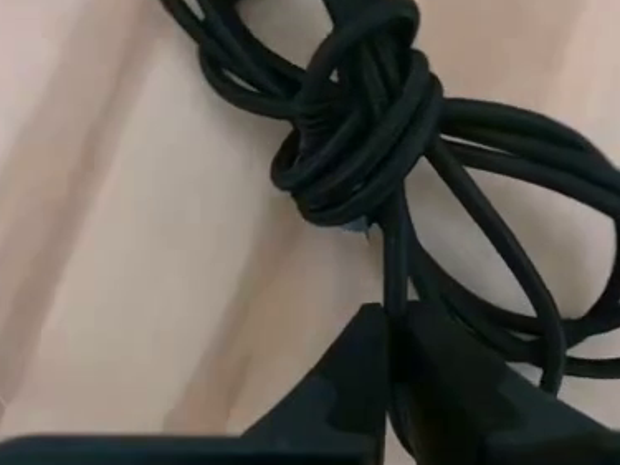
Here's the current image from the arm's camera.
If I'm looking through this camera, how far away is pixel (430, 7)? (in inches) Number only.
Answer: 5.2
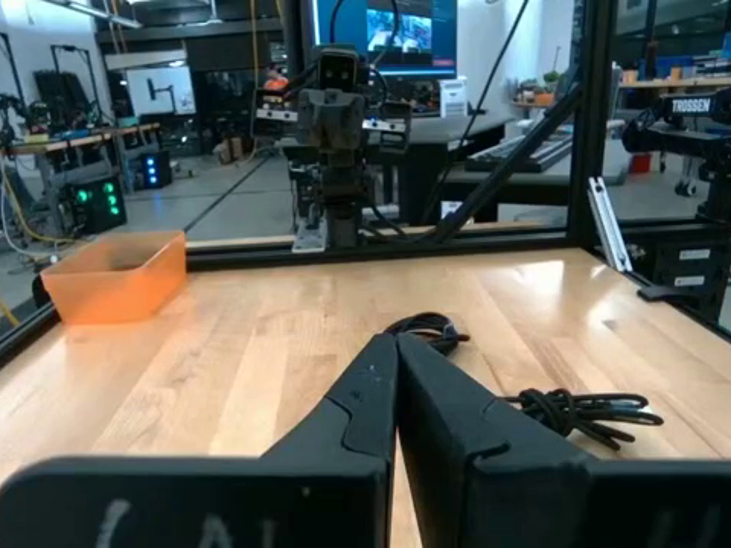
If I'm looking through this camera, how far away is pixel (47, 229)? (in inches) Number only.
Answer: 167.0
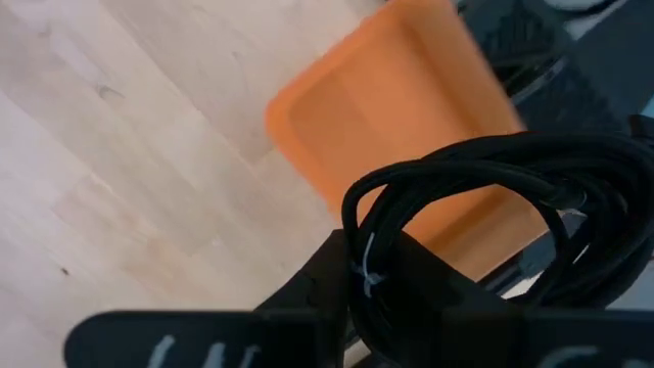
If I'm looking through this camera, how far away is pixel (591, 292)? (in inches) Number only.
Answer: 3.7
